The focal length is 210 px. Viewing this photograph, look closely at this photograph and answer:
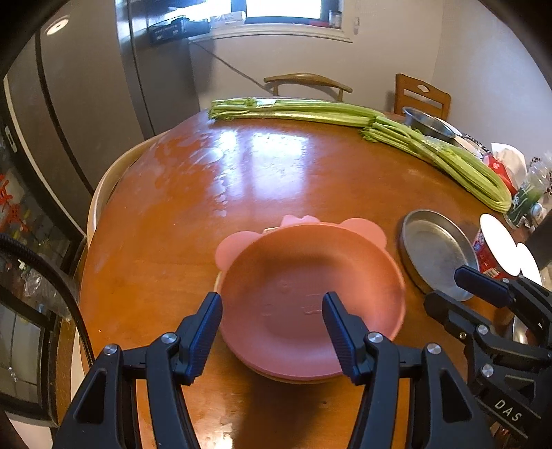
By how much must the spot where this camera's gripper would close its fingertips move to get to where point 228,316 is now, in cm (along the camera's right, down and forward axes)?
(-3.6, 2.6, 2.8)

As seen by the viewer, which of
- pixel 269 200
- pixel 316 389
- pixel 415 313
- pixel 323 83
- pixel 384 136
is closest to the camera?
pixel 316 389

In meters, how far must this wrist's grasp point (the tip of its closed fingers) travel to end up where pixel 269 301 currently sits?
0.06

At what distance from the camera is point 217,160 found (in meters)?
0.32

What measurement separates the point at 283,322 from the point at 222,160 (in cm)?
27.2

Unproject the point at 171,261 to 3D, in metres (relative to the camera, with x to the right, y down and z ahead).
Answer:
(-0.113, 0.022, 0.214)

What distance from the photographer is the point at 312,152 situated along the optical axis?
0.34 m

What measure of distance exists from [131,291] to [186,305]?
0.07m

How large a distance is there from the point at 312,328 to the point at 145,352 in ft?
0.44

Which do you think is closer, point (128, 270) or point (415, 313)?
point (415, 313)

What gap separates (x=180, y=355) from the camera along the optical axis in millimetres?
68

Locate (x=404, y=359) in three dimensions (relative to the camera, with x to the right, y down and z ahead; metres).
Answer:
(0.052, 0.048, 0.063)

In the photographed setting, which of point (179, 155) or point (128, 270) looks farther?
point (179, 155)

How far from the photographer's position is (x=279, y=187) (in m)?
0.28

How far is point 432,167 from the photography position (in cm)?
35.1

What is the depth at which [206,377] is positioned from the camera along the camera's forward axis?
14.8 cm

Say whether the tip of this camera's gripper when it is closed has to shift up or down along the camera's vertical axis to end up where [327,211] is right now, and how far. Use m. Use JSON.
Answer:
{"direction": "up", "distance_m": 0.072}

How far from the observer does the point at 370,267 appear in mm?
180

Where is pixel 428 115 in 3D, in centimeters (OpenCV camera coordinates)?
(45.5, -37.0, 41.5)

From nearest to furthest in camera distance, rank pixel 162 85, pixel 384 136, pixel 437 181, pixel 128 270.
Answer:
pixel 128 270 < pixel 437 181 < pixel 384 136 < pixel 162 85

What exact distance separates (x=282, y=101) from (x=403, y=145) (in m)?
0.29

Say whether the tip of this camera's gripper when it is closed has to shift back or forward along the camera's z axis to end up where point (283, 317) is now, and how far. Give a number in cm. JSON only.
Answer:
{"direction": "forward", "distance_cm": 4.3}

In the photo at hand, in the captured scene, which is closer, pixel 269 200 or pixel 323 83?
pixel 269 200

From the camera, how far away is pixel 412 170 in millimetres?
333

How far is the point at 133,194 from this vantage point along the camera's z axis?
0.28 metres

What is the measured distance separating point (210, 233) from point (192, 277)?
0.191 ft

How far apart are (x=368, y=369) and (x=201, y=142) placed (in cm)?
42.5
